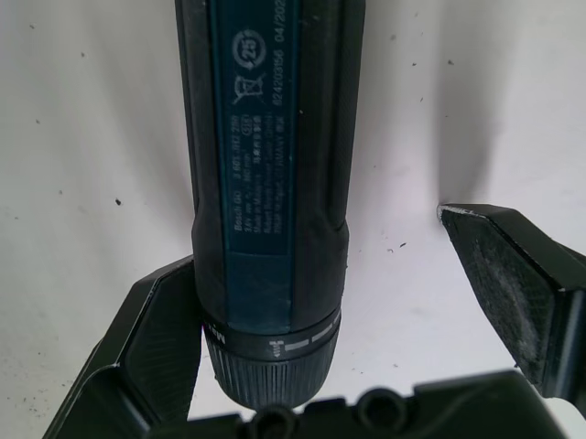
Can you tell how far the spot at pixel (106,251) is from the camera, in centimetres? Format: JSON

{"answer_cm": 11.9}

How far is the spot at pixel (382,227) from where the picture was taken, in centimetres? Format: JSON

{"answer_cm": 10.9}

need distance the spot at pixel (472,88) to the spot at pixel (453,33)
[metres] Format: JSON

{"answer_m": 0.015}

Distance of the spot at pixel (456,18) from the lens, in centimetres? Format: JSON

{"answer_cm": 8.6}

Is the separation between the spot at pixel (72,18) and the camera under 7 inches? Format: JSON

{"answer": true}

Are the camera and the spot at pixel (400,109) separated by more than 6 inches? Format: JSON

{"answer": false}

